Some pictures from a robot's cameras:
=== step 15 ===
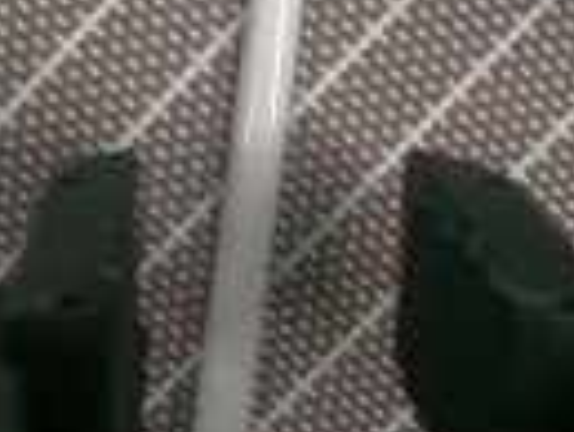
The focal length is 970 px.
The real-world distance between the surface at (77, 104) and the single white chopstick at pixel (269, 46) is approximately twenty-four millimetres.
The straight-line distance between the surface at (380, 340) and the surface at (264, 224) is twenty-two millimetres.
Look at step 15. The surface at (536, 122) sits one hundred twenty-four millimetres from the camera.
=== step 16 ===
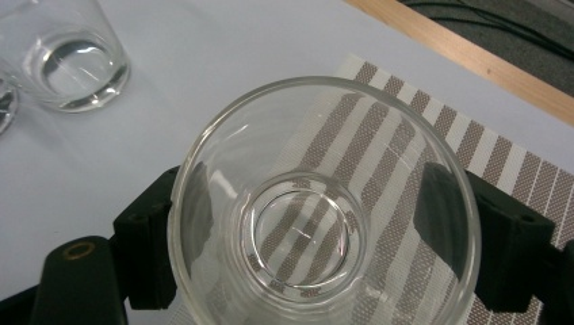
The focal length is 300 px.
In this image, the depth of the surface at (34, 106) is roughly one hundred ninety-five millimetres.
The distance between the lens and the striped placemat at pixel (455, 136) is two hundred twelve millimetres.
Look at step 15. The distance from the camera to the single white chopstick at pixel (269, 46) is one hundred fourteen millimetres.
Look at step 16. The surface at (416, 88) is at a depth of two hundred twenty-two millimetres.
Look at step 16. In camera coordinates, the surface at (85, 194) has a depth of one hundred eighty-one millimetres.
